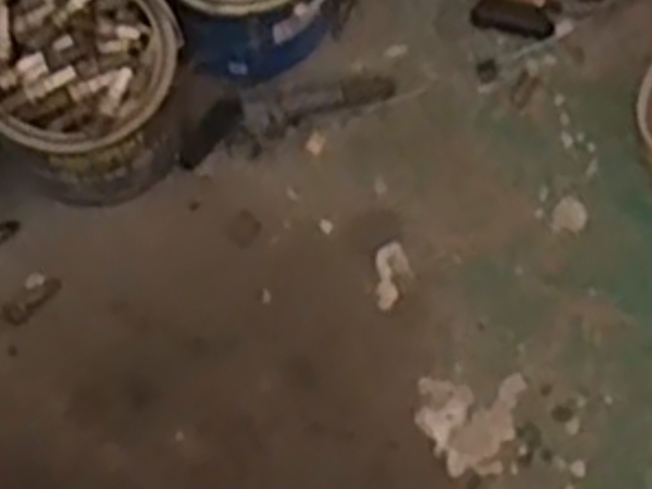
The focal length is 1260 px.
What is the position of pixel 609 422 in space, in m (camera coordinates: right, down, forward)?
(0.235, 0.148, 1.050)

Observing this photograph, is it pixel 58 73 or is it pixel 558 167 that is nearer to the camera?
pixel 58 73

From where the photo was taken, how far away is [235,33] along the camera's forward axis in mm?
1075

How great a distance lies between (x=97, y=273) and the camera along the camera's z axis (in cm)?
107.2

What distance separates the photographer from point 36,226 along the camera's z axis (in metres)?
1.08

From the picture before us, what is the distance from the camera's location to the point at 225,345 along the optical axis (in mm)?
1053

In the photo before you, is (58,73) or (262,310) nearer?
(58,73)

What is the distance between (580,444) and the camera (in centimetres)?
104.2

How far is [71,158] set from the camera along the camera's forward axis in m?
0.97

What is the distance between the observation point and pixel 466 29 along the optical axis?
3.726ft

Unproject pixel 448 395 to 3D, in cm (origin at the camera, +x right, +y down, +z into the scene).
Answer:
(10.2, 12.6, 105.2)

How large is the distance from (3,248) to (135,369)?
0.524 feet

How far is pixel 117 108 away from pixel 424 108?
0.990 ft

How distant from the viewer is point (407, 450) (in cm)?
103.7

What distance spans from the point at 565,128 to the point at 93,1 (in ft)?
1.41

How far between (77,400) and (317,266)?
0.23 meters

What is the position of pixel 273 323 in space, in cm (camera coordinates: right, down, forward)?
(-4.4, 6.6, 106.1)

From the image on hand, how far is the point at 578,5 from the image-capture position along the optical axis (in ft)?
3.67

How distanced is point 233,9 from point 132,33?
81 mm

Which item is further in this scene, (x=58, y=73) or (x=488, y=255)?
(x=488, y=255)

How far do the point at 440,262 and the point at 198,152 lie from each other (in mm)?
230
